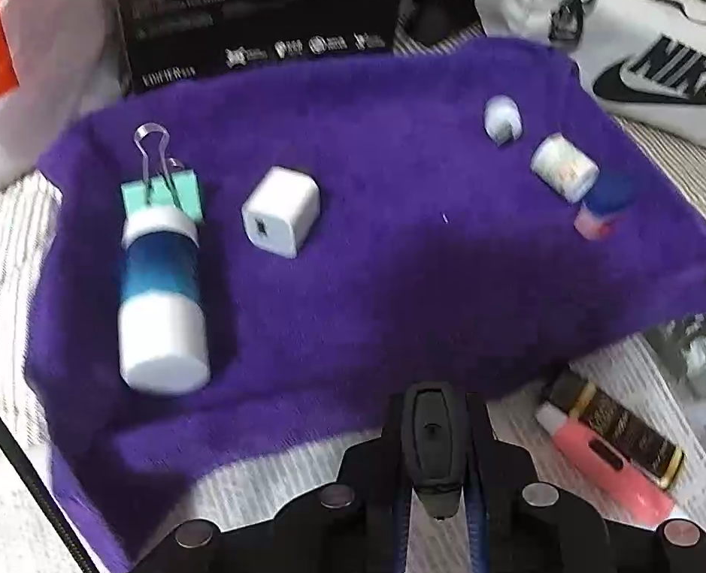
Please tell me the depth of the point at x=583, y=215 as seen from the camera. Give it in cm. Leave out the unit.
22.6
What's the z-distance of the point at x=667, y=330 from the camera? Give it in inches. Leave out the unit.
8.2
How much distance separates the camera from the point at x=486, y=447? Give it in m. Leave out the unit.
0.093
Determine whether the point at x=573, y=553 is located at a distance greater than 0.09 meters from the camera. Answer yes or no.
No.
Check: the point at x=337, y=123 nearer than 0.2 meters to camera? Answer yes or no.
No.
